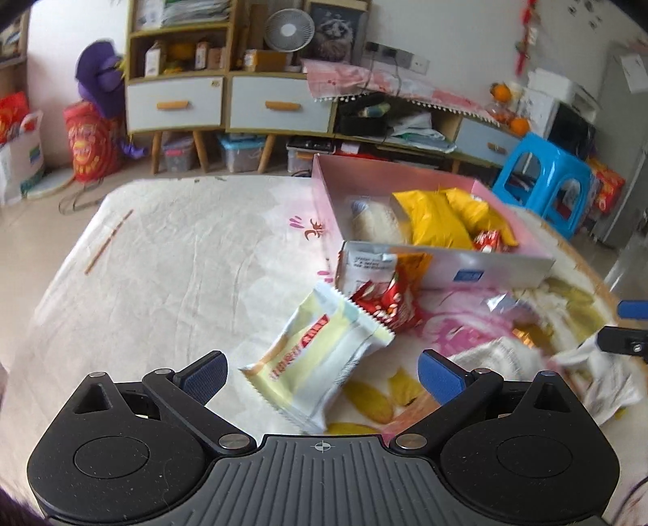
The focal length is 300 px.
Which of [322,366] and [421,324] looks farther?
[421,324]

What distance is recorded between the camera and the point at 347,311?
0.20 m

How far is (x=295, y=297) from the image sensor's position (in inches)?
9.33

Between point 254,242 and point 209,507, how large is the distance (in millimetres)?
258

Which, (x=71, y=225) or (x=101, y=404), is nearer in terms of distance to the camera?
(x=101, y=404)

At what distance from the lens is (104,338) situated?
17.5 centimetres

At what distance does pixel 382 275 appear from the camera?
8.65 inches

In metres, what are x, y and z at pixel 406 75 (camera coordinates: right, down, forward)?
(0.376, -0.939, 1.116)

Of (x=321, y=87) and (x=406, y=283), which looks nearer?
(x=406, y=283)

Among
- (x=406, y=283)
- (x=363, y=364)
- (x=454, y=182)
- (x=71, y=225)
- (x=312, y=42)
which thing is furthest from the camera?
(x=312, y=42)

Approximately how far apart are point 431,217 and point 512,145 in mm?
1293

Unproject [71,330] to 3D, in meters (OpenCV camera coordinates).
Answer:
(-0.196, 0.039, 0.171)

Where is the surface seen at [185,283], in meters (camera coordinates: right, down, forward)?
(-0.113, 0.003, 0.229)

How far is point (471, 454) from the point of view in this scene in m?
0.05

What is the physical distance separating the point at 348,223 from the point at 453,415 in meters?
0.27

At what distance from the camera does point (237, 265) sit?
0.26 meters

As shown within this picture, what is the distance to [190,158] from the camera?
103.6 centimetres

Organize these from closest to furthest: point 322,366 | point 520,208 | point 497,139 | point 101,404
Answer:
point 101,404 < point 322,366 < point 520,208 < point 497,139

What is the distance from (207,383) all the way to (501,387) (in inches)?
4.26

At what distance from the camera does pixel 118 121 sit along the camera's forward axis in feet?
2.99

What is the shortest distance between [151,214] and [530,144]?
1338 millimetres

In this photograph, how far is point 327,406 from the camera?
0.16 metres

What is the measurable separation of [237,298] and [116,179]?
1151 millimetres
